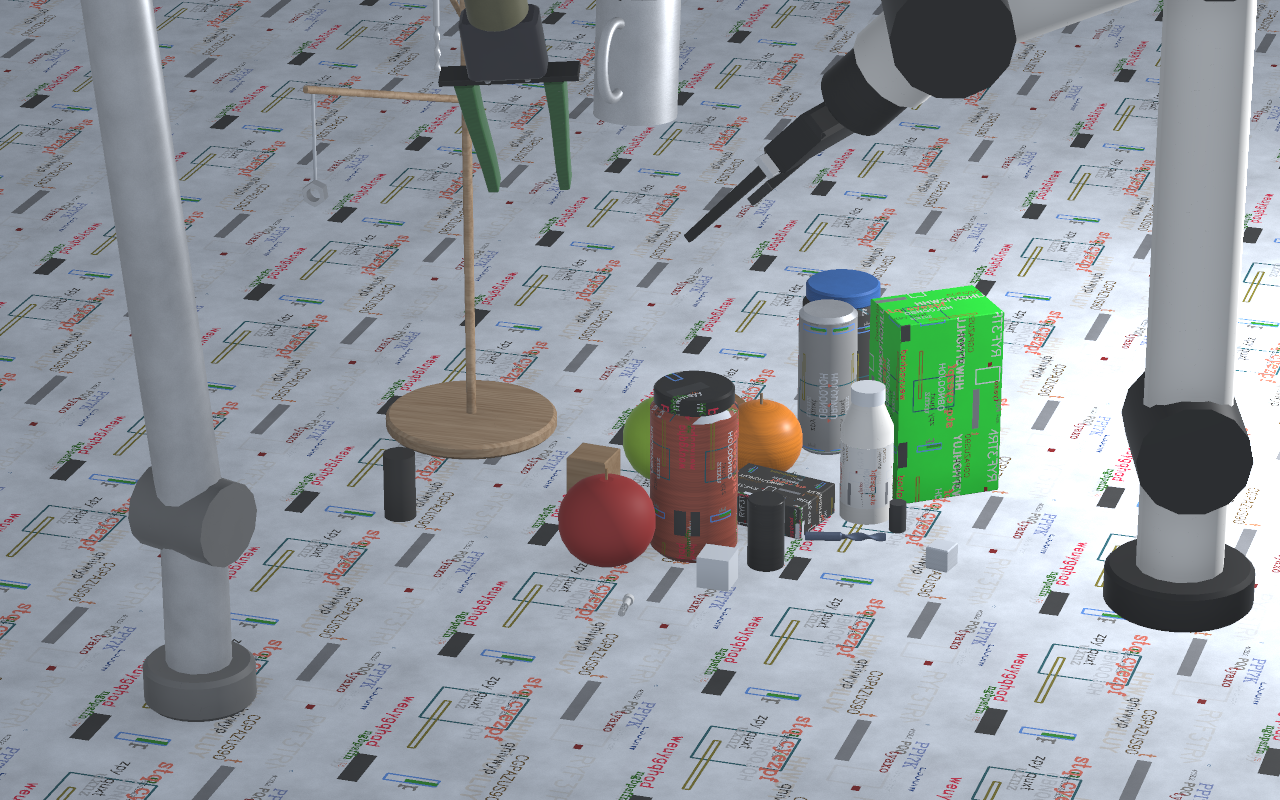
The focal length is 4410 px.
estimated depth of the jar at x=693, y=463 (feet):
12.3
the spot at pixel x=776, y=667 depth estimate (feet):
11.8
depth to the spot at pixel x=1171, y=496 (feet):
11.9
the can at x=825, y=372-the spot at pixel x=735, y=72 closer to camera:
can at x=825, y=372
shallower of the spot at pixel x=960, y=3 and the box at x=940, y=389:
spot at pixel x=960, y=3
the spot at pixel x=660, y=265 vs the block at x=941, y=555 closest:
block at x=941, y=555
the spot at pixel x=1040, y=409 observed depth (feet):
13.4
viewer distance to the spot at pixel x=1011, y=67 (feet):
16.4
